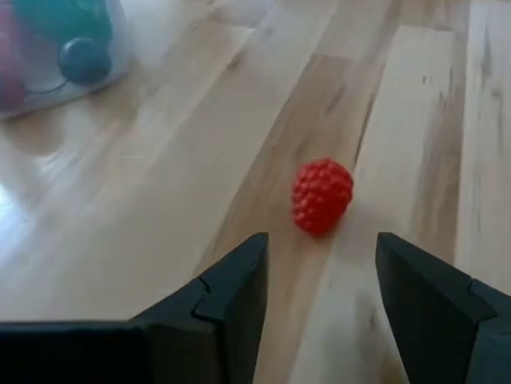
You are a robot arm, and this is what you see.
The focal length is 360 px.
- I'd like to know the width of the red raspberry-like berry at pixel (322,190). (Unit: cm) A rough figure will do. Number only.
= 2
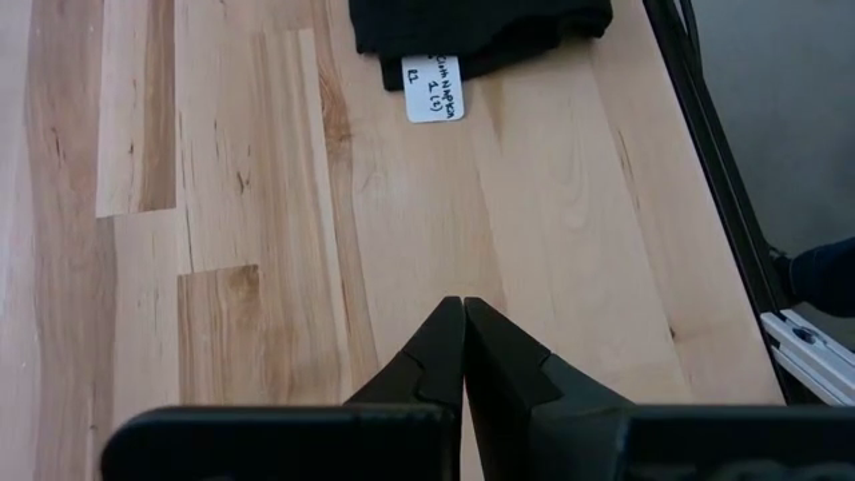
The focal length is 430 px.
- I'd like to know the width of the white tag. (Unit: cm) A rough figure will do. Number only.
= 3
